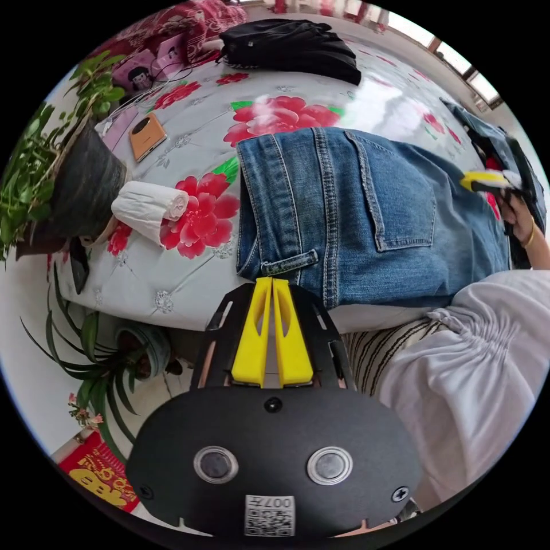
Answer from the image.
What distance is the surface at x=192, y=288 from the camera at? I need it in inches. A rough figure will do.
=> 8 in
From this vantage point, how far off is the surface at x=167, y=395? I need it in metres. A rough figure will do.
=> 1.06 m
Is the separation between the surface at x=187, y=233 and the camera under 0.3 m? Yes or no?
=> yes
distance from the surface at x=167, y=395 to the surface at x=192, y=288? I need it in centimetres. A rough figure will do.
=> 166 cm
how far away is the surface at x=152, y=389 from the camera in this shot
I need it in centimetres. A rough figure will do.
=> 103 cm
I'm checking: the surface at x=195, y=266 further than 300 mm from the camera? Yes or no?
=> no
